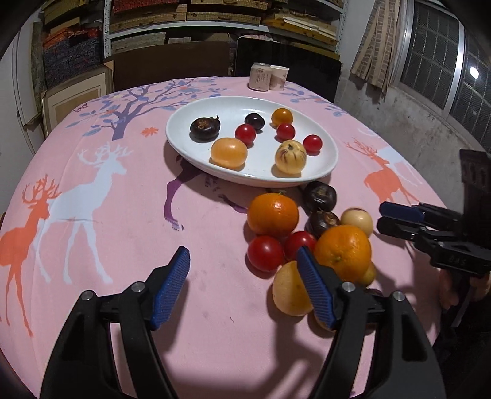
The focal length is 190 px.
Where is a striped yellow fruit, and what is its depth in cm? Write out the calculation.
Pixel: (290, 158)
Edge pixels: (276, 150), (305, 164)
Size in pixels = sqrt((305 - 276)^2 + (164 - 150)^2) = 32 px
Physical size: about 3.8 cm
Distance from the camera = focal length * physical size / size in pixels = 190 * 3.8 / 32 = 22.6 cm
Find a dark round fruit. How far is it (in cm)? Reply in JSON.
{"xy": [255, 120], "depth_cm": 28.3}
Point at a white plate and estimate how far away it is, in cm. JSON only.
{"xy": [325, 160], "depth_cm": 25.2}
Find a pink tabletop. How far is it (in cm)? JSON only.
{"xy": [122, 233], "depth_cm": 15.6}
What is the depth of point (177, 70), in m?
1.01
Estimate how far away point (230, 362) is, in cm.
9.9
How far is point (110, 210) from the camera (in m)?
0.17
